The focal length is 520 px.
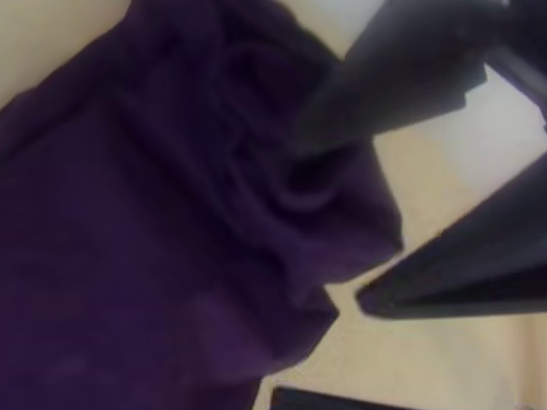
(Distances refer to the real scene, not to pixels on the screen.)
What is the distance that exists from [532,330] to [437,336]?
24.7 cm

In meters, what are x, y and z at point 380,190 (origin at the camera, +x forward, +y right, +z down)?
(0.228, 0.048, -0.007)

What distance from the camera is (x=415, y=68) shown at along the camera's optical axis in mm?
191

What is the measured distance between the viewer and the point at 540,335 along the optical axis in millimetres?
599

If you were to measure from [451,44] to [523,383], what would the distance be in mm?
461

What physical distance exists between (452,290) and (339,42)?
552mm

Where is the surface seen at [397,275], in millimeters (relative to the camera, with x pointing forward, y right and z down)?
(128, 32, 17)

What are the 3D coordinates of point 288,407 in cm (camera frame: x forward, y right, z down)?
(10.2, 0.5, 4.1)

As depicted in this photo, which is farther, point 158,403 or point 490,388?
point 490,388

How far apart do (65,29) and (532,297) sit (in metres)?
0.34

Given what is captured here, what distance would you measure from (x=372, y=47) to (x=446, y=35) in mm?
31

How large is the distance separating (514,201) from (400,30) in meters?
0.09

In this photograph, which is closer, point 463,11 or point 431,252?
point 431,252

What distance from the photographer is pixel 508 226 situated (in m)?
0.11

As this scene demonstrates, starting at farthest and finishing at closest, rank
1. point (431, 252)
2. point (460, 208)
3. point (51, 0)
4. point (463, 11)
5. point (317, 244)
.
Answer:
point (460, 208) → point (51, 0) → point (317, 244) → point (463, 11) → point (431, 252)

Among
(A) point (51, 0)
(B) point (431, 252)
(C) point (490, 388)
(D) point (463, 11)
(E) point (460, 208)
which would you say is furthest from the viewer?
(E) point (460, 208)

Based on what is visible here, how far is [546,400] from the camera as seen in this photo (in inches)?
21.24

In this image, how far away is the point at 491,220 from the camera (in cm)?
11.7

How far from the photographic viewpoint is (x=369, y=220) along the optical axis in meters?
0.22

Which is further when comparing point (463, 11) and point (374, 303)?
point (463, 11)

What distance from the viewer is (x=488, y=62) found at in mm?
178

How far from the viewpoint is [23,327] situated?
173 millimetres

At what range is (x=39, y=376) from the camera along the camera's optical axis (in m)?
0.17
